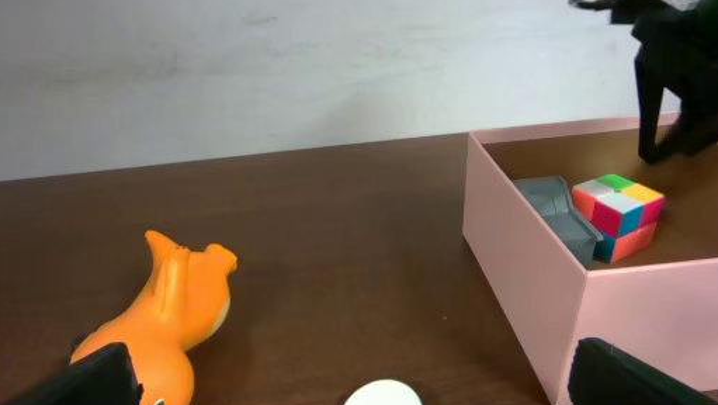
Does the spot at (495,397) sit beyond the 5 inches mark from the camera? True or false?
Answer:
True
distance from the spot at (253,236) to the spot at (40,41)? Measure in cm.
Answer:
35.6 centimeters
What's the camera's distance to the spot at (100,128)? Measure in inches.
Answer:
22.8 inches
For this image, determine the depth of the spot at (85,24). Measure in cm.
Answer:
52.3 centimeters
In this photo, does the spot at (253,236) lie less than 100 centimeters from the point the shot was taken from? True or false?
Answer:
True
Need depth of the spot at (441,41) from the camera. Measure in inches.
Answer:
22.6 inches
